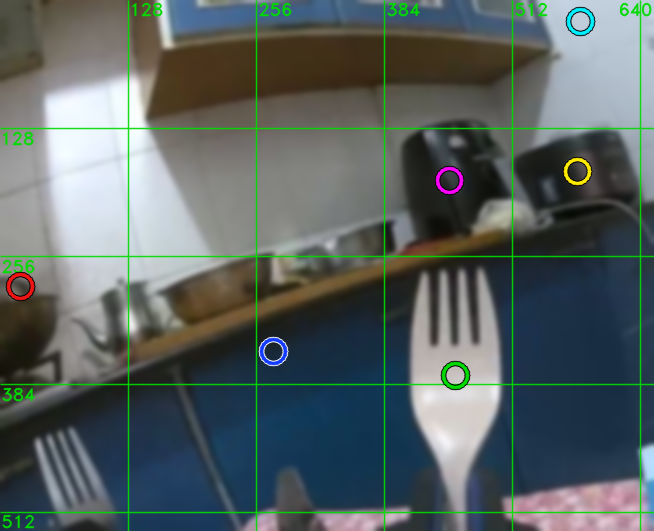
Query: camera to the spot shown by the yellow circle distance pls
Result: 113.6 cm, roughly.
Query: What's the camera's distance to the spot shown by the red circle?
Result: I'd say 70.4 cm.
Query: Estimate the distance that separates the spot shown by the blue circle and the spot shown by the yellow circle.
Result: Just about 90.0 cm.
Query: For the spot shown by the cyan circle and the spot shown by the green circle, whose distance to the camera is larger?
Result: The spot shown by the cyan circle is farther.
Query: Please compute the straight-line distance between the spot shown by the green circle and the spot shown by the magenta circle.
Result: Looks like 98.4 cm.
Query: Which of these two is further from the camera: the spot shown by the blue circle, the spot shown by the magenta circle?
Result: Looks like the spot shown by the magenta circle.
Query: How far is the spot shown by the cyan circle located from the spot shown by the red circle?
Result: Estimated: 151.1 cm.
